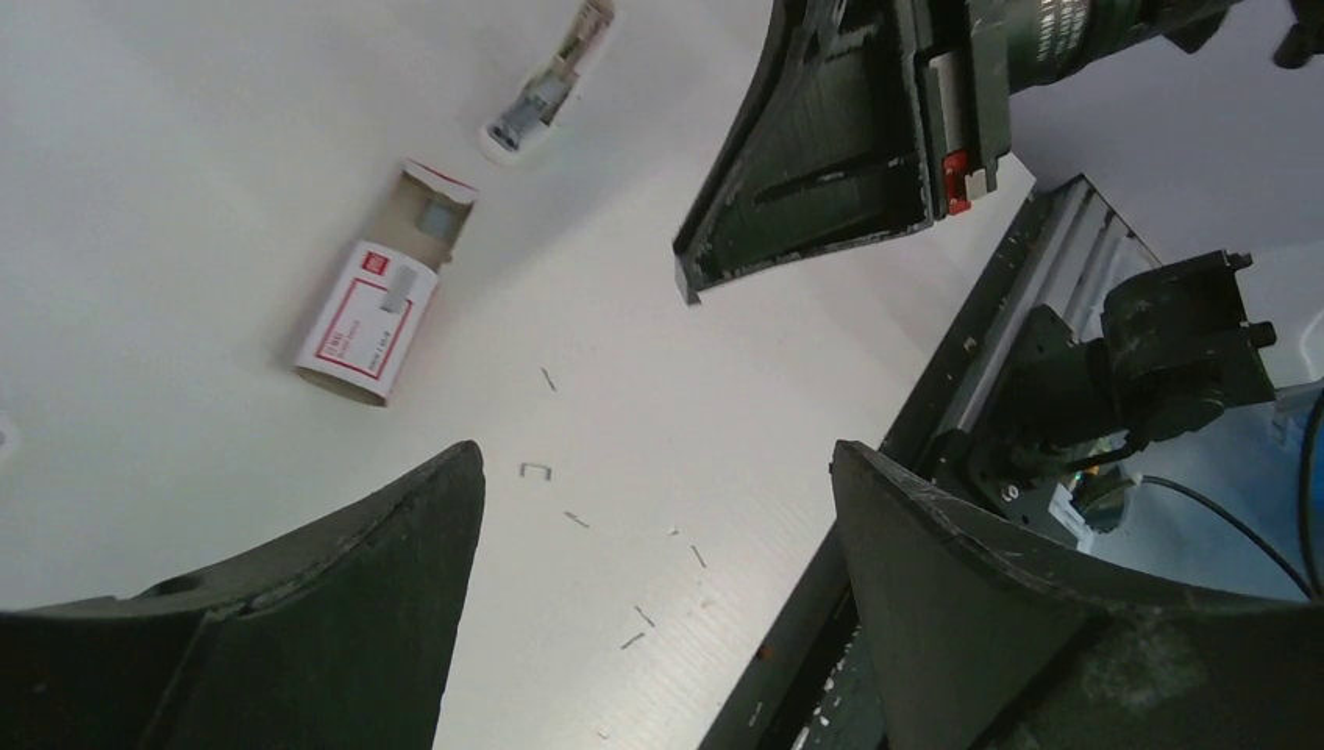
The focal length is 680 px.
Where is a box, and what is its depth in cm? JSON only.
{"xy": [356, 344], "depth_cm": 28.2}
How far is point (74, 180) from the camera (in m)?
0.273
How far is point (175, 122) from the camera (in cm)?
29.9
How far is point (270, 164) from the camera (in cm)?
31.2
